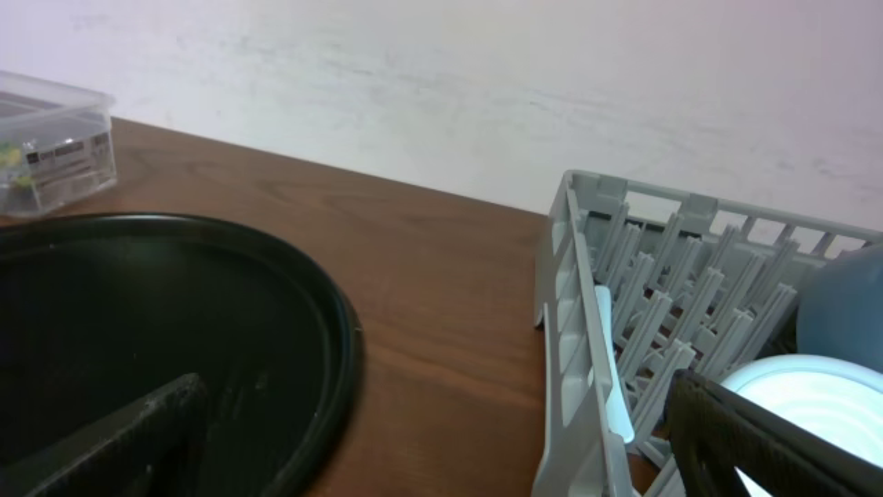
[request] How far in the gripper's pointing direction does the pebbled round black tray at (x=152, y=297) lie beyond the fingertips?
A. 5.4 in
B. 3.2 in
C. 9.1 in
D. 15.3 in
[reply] C. 9.1 in
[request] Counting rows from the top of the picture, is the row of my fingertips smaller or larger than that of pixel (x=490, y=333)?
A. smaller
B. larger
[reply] B. larger
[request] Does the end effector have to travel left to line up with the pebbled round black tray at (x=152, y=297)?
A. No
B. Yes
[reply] B. Yes
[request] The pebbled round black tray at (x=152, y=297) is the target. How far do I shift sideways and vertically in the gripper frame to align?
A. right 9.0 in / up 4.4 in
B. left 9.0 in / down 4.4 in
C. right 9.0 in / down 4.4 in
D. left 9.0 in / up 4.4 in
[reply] B. left 9.0 in / down 4.4 in
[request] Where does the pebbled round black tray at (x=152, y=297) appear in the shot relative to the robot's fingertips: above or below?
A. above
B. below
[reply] A. above
